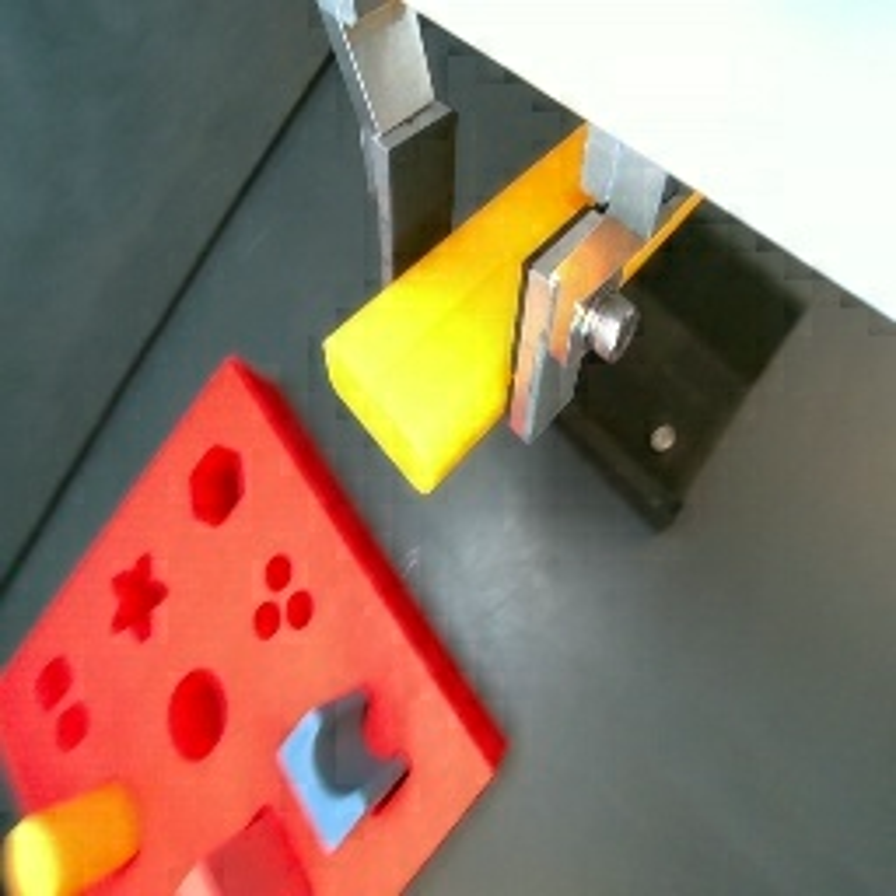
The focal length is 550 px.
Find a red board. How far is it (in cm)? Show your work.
Location: (236, 593)
Edges: (86, 562), (440, 841)
Size in the image = sqrt((440 - 86)^2 + (841 - 562)^2) = 451 px
Real size ≈ 24.5 cm
Distance from the camera = focal length * real size / size in the image = 550 * 24.5 / 451 = 29.9 cm
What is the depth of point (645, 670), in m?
0.288
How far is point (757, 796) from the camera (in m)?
0.267
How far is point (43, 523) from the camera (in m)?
0.410
